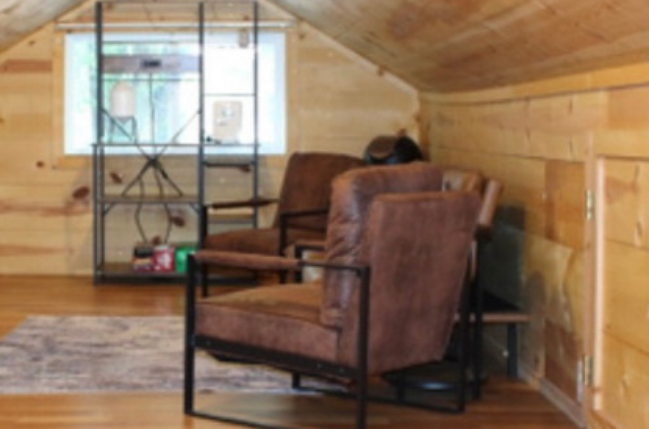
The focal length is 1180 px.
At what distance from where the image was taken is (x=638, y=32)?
10.7 feet

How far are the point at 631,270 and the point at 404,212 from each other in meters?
0.71

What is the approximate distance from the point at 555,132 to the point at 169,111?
153 inches

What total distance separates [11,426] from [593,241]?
6.71ft

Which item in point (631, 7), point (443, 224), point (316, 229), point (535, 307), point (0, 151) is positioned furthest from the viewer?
point (0, 151)

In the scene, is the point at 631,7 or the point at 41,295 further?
the point at 41,295

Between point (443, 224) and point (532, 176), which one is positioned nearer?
point (443, 224)

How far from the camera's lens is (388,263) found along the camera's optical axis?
3.91m

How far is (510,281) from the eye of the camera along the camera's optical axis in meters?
5.32

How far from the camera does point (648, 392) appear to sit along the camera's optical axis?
354cm

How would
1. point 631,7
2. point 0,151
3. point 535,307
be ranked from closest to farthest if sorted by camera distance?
point 631,7
point 535,307
point 0,151

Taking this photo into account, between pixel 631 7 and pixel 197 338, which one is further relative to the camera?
pixel 197 338

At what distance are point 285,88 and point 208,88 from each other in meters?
0.52

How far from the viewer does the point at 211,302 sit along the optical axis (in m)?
4.15

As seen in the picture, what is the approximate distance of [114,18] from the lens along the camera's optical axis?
8013 millimetres

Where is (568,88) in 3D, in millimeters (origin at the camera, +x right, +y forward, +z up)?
(846, 4306, 442)

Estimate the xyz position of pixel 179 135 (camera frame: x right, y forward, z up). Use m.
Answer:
(-0.98, 7.95, 0.53)

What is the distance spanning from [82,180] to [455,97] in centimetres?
275

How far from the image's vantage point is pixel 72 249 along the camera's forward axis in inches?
317

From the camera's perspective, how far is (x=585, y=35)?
3.58 m

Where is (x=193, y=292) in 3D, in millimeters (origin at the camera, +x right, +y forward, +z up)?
(-478, 4272, -281)

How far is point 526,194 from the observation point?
5.05m

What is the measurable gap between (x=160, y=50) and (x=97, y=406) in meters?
4.09
